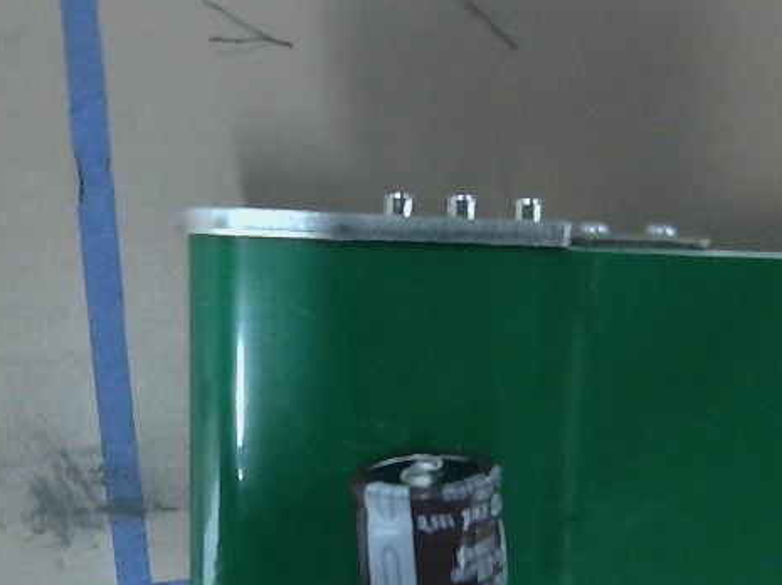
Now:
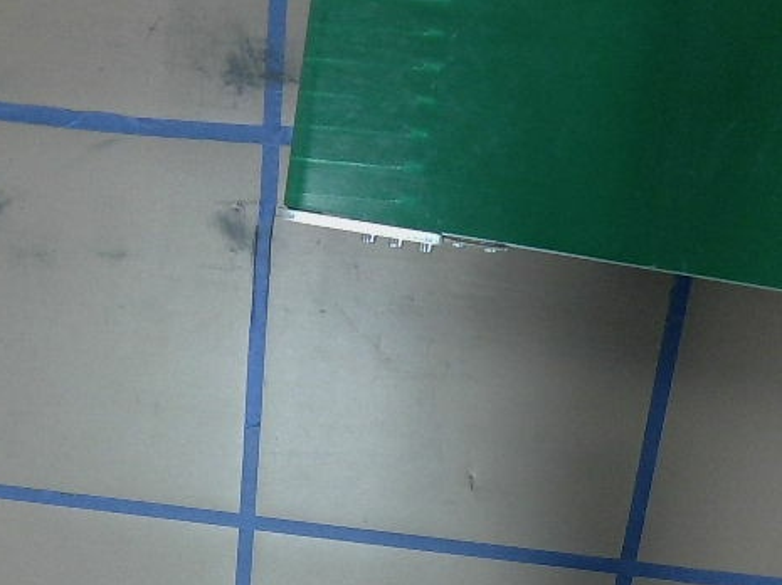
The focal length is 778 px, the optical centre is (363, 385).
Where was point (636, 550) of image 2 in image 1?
out of view
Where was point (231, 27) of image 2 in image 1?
[29, 436]
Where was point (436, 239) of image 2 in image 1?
out of view
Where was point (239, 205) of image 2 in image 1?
out of view
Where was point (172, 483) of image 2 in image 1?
out of view
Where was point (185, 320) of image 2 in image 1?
out of view
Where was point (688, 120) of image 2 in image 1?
out of view
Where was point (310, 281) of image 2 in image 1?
out of view
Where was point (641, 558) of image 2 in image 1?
out of view
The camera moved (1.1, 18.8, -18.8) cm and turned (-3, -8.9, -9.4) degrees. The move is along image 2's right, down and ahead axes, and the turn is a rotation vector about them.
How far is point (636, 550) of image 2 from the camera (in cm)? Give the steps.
Same point in image 1: out of view, so can't triangulate
Depth by eye ≈ 48.3 cm
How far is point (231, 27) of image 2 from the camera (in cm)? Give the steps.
Same point in image 1: (29, 436)
Lens distortion: small
Corrected for the turn = (29, 436) rotated by (3, 8.9, 9.4) degrees = (163, 351)
Parallax in y = 351 - 27 = 324 px
Pixels from centre = 351 - 385 = -34 px
Depth = (focal length * move down - pixels from centre * move ahead) / parallax = (778 * 18.8 - (-34) * (-18.8)) / 324 = (14626.4 - 639.2) / 324 = 13987.2 / 324 = 43.2 cm
